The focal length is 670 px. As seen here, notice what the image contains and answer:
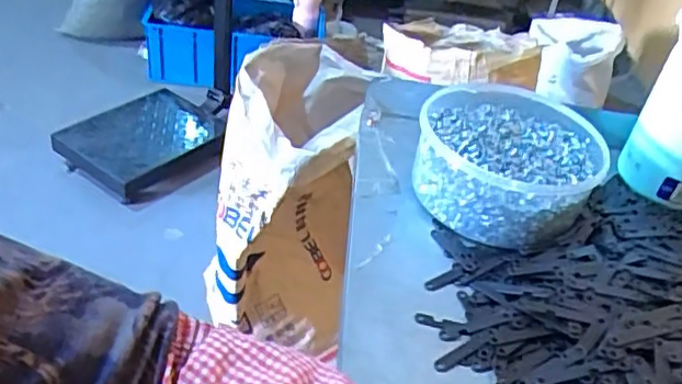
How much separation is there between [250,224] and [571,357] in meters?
0.80

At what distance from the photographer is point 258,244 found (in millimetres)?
1261

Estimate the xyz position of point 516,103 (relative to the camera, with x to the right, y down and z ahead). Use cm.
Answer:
(15.6, -7.8, 59.1)

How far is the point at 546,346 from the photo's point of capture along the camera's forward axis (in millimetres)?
438

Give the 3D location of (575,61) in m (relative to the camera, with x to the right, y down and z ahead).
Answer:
(0.779, -0.433, 2.224)

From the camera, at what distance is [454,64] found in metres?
1.27

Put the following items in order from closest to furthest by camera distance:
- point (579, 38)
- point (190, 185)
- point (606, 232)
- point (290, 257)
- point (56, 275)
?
1. point (56, 275)
2. point (606, 232)
3. point (290, 257)
4. point (190, 185)
5. point (579, 38)

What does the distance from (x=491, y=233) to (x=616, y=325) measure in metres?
0.12

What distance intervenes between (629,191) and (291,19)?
1908 mm

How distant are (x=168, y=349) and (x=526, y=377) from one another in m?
0.23

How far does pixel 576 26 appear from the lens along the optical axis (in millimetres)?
2276

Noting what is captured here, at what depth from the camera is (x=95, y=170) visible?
1.72 m

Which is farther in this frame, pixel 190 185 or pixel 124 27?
pixel 124 27

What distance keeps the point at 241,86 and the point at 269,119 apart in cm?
9.4

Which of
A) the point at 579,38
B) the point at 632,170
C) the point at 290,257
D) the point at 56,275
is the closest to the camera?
the point at 56,275

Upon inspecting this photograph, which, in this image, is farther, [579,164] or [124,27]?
[124,27]

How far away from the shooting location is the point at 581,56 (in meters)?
2.26

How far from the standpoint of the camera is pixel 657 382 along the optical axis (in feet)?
1.36

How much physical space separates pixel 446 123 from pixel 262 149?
0.61m

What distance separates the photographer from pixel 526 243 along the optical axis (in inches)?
20.48

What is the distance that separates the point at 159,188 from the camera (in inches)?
71.28

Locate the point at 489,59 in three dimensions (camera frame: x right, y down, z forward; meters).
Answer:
(0.282, -0.251, 1.269)
